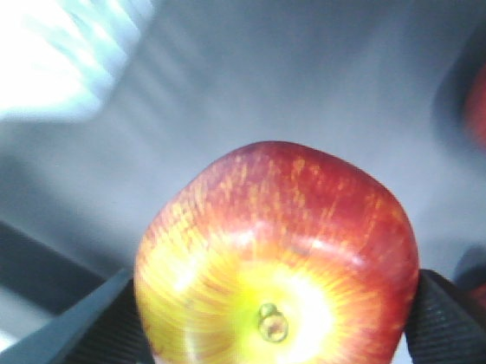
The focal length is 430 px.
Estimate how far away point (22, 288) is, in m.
0.267
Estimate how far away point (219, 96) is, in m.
0.294
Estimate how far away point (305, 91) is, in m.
0.294
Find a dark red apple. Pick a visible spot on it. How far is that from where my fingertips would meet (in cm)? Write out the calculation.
Where the fingertips would meet: pixel (277, 300), depth: about 12.0 cm
Dark red apple: pixel (275, 269), depth: about 9.5 cm
Ahead = object depth - fingertip depth = 9.5 - 12.0 = -2.5 cm
Right of the fingertips: about 0.0 cm
Down from the fingertips: about -1.3 cm
Straight-line distance = sqrt(ahead^2 + right^2 + down^2) = sqrt((-2.5)^2 + 0.0^2 + (-1.3)^2) = 2.8 cm
